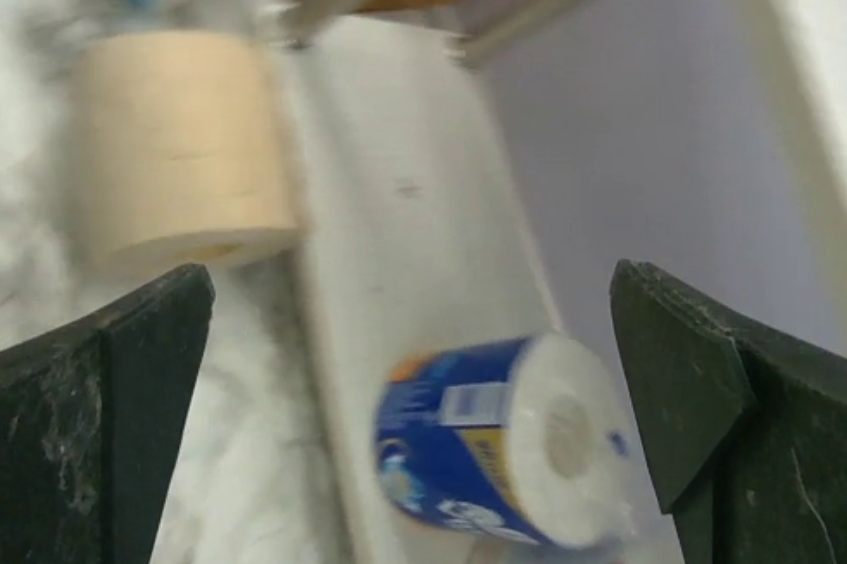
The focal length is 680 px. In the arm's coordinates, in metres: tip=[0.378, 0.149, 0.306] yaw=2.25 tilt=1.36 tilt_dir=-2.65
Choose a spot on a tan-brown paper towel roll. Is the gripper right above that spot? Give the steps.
Tan-brown paper towel roll: at (183, 140)
Where the gripper would land: (45, 397)
Gap right in the picture ≈ 0.014 m
Gap up in the picture ≈ 0.113 m
Picture right, in the arm's axes = (cos(yaw), sin(yaw)) = (cos(2.25), sin(2.25)) = (-0.628, 0.778)
Picture up, in the arm's axes = (-sin(yaw), cos(yaw)) = (-0.778, -0.628)
Move = gap right × picture right + gap up × picture up = 0.014 × (-0.628, 0.778) + 0.113 × (-0.778, -0.628) = (-0.097, -0.060) m
New position = tip + move = (0.378, 0.149) + (-0.097, -0.060) = (0.281, 0.089) m
Length of the move = √((-0.097)² + (-0.060)²) = 0.114 m
Lined up (within 0.02 m)? 0.114 ≥ 0.02, so no
